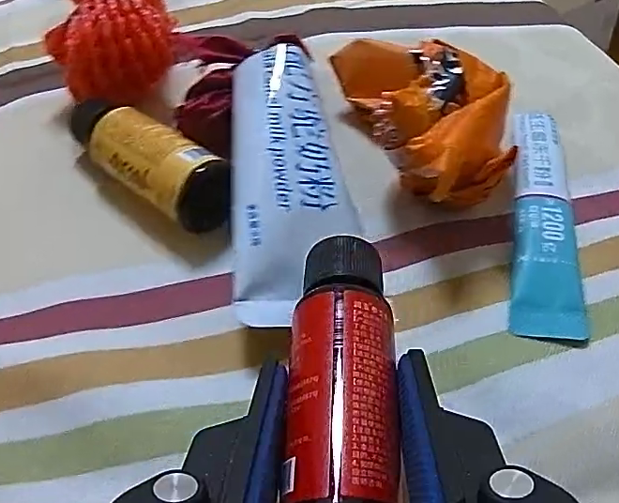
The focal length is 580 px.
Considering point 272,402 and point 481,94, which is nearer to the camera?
point 272,402

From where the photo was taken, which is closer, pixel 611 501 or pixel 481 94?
pixel 611 501

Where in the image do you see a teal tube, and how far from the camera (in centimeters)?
[547,252], 15.6 centimeters

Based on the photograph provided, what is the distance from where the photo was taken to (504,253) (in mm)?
164

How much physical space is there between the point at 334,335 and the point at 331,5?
21.1cm

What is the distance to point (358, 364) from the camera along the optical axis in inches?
4.32

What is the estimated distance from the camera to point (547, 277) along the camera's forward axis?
152mm

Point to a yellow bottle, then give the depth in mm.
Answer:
(151, 168), 164 mm

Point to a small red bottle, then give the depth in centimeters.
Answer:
[340,403], 10.4 centimeters

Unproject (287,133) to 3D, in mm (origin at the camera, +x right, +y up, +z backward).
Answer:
(-6, 34, -162)

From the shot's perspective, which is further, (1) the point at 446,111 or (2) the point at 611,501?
(1) the point at 446,111

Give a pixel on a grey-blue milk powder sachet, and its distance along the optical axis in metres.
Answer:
(287, 168), 0.158 metres

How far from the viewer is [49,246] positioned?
16.9cm

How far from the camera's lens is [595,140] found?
20.5cm

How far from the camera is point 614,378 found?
0.135 m

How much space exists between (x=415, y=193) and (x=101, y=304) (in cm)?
9.7

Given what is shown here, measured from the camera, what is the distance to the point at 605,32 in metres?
1.345

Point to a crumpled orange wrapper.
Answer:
[432, 130]

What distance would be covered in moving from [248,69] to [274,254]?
2.65 inches

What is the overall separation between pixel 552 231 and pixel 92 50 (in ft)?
0.548

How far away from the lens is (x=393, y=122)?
156mm

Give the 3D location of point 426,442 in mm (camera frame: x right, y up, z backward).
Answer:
(19, -31, -89)

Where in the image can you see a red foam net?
(113, 32)
